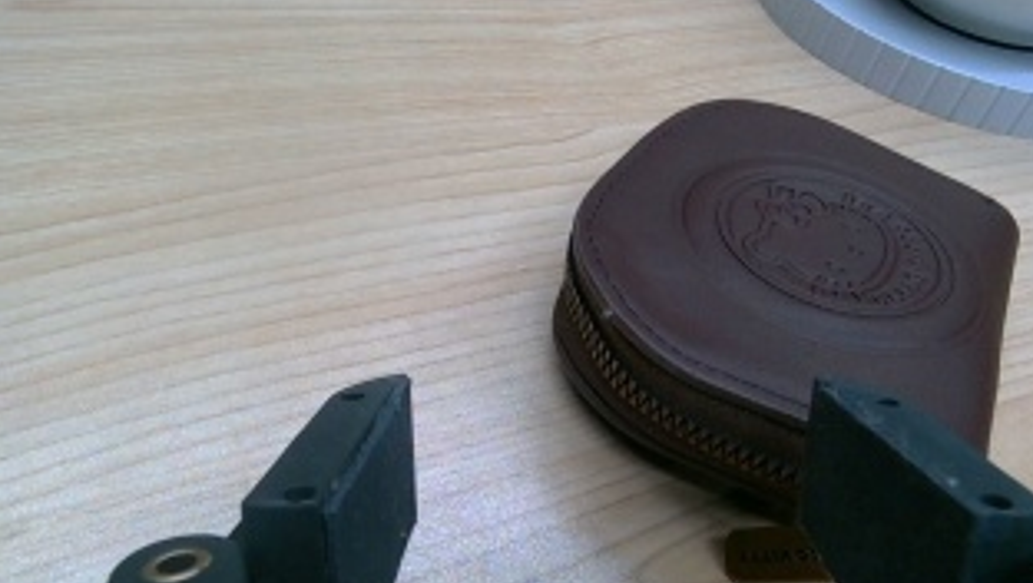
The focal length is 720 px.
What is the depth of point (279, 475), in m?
0.07
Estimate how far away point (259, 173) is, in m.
0.18
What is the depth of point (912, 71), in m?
0.24
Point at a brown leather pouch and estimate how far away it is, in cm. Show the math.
Position in the image: (786, 260)
Edge pixels: (573, 236), (994, 376)
Size in pixels = sqrt((994 - 573)^2 + (376 - 236)^2) = 444 px
Physical size: about 8.1 cm
Depth = focal length * physical size / size in pixels = 720 * 8.1 / 444 = 13.1 cm
